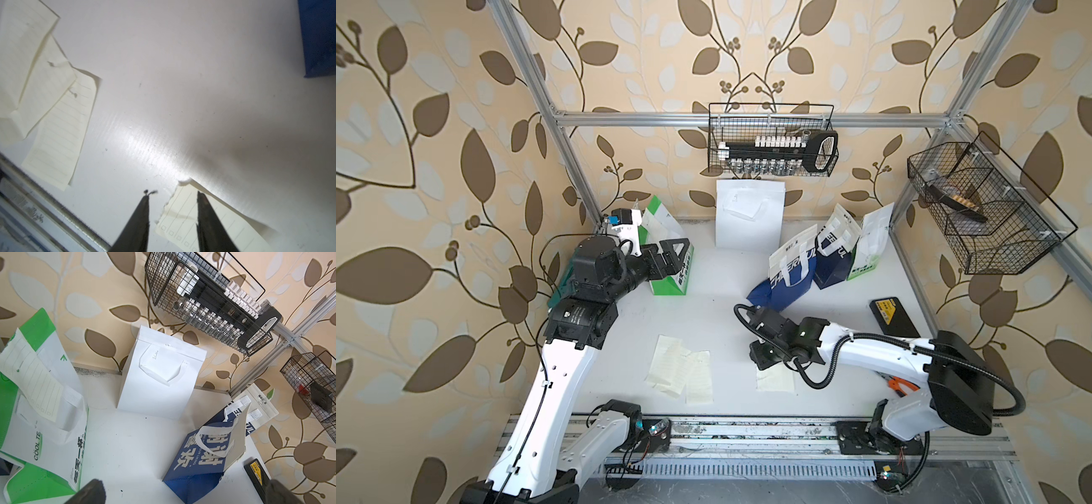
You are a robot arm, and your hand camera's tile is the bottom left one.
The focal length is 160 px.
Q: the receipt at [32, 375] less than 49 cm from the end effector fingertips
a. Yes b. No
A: a. Yes
